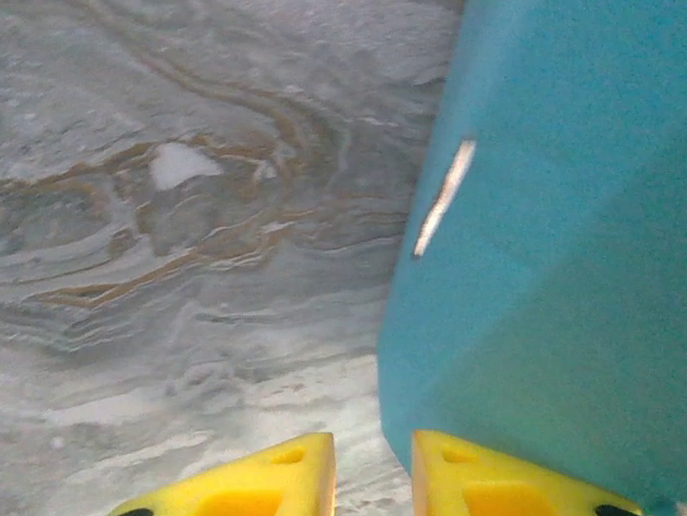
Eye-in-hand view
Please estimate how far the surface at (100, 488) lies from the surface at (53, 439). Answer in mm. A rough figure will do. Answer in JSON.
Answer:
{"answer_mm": 17}
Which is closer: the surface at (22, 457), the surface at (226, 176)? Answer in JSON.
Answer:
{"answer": "surface at (22, 457)"}
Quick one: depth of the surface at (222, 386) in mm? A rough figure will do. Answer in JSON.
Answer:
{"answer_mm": 137}
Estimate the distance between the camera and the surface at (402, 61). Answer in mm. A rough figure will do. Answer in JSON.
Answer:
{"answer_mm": 224}
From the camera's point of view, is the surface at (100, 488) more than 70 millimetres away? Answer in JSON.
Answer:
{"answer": true}
